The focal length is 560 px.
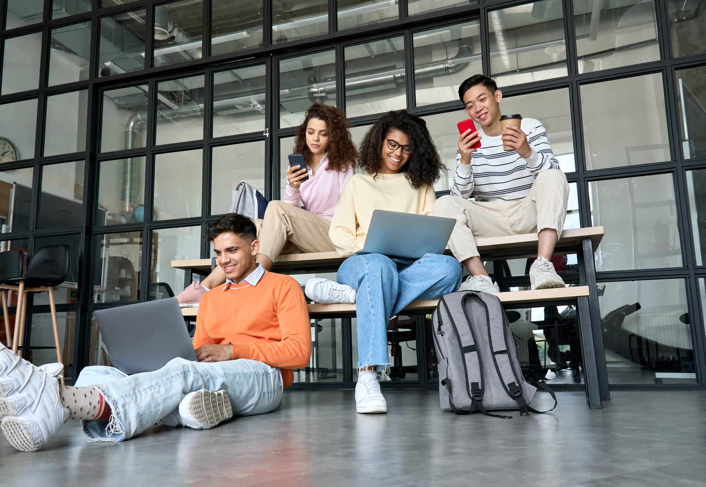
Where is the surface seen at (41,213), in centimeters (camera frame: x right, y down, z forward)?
(-212, -20, 380)

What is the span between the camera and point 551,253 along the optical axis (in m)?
2.10

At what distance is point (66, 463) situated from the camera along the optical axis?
3.69ft

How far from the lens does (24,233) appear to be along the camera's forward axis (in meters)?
3.79

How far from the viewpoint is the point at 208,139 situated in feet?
11.6

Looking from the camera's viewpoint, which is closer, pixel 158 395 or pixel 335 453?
pixel 335 453

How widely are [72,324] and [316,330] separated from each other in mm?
1674

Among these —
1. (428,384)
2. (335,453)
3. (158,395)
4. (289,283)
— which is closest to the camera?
(335,453)

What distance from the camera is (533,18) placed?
10.0 feet

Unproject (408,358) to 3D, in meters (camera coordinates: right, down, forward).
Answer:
(0.29, 0.61, 2.96)

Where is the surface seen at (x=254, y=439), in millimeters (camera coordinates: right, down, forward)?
(-237, 474, 1352)

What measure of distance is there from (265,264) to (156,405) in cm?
103

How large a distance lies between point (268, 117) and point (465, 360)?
2208mm

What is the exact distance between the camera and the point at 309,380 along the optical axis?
3139 millimetres

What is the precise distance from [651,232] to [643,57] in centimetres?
90

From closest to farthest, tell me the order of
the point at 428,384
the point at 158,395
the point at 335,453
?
the point at 335,453
the point at 158,395
the point at 428,384

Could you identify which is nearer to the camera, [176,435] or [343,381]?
[176,435]

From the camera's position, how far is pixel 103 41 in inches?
154

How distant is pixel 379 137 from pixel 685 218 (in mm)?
1496

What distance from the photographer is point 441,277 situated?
6.78 feet

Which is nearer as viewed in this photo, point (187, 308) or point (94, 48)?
point (187, 308)

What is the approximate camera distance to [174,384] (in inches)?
57.0

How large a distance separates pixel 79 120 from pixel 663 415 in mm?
3825
